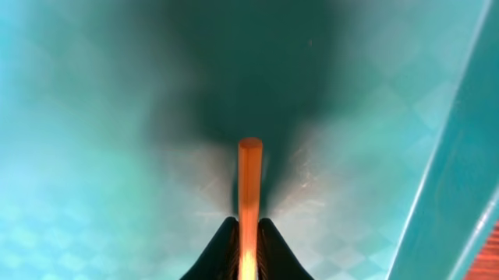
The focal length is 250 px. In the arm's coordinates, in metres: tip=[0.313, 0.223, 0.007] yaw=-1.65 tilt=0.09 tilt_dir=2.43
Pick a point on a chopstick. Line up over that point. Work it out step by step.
Chopstick: at (249, 179)
Going straight down, the gripper lands at: (246, 231)
Error right in the image ≈ 0.001 m
Error up in the image ≈ 0.024 m
Image right, in the arm's axes = (cos(yaw), sin(yaw)) = (cos(-1.65), sin(-1.65)) = (-0.079, -0.997)
Image up, in the arm's axes = (-sin(yaw), cos(yaw)) = (0.997, -0.079)
Move = error right × image right + error up × image up = 0.001 × (-0.079, -0.997) + 0.024 × (0.997, -0.079) = (0.024, -0.003) m
Target = tip + move = (0.313, 0.223) + (0.024, -0.003) = (0.337, 0.220) m
Distance to move = √(0.024² + (-0.003)²) = 0.024 m
Lined up before the move (within 0.02 m)? 0.024 ≥ 0.02, so no
